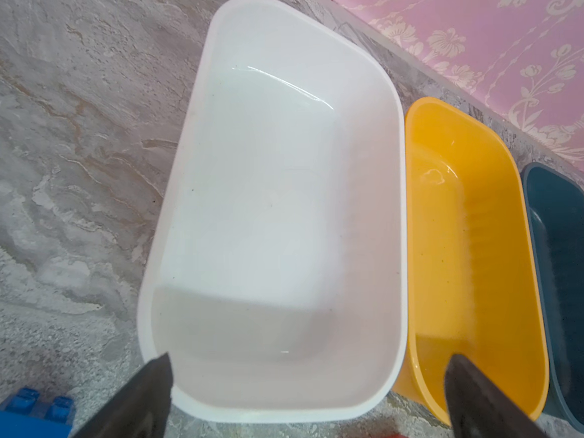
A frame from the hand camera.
the blue lego alignment move from the gripper axis: 12.2 centimeters left / 6.9 centimeters down
the yellow tub at 474,290 or the glossy white plastic tub at 271,304 nearest fingertips: the glossy white plastic tub
the blue lego forward separation from the gripper tips along the gripper's pointing direction: 2.4 centimeters
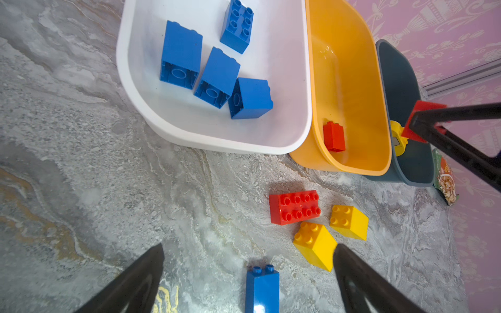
the blue lego at 181,53 alignment move from the gripper axis: 5.7 centimeters left / 9.2 centimeters up
the small blue brick at 214,89 forward separation from the gripper tips along the gripper's pointing direction: 12.0 centimeters
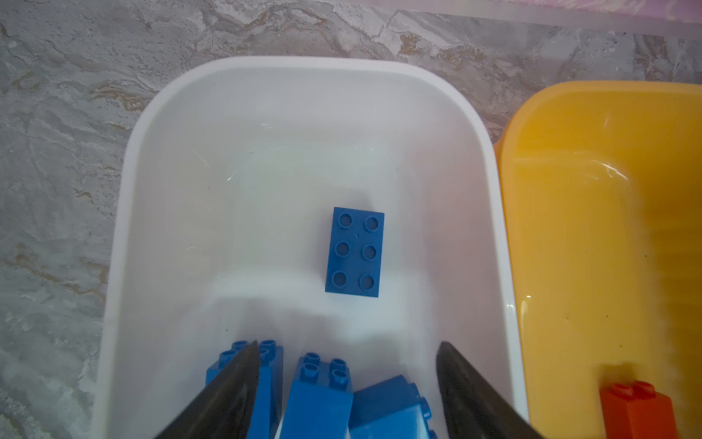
the blue lego at 357,226 alignment move from the gripper axis: 0.7 centimeters right / 1.5 centimeters up
the small red lego at 637,410 forward separation from the gripper tips along the gripper's pointing direction: 2.0 centimeters
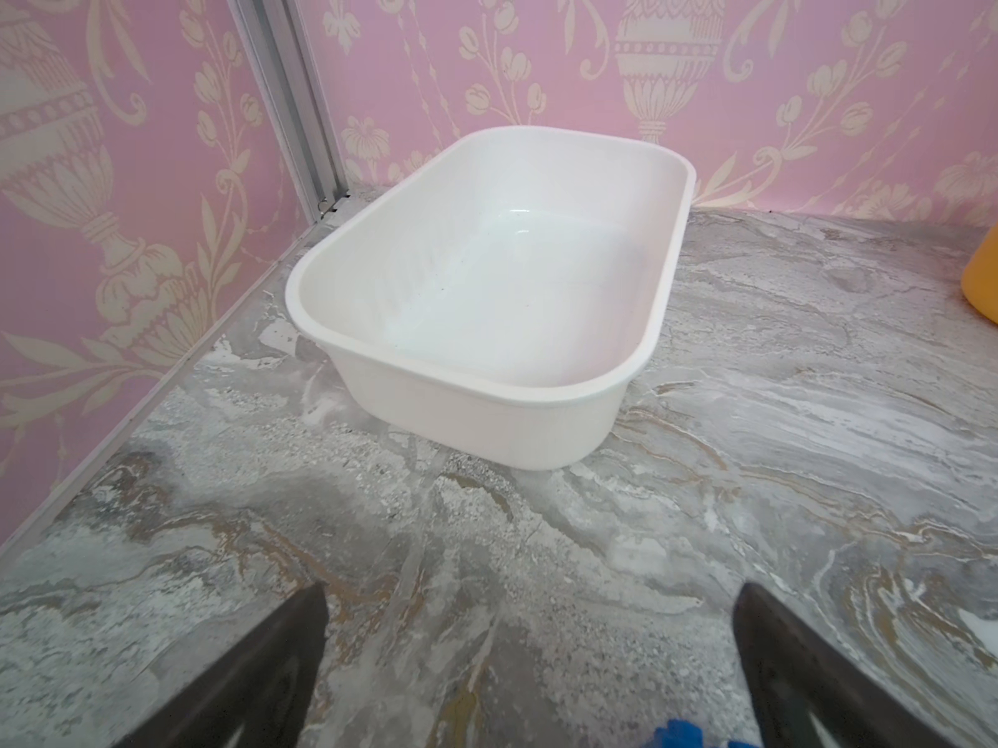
the glossy white plastic tub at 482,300 forward separation from the gripper tips along the gripper's pointing direction: 21.3 centimeters
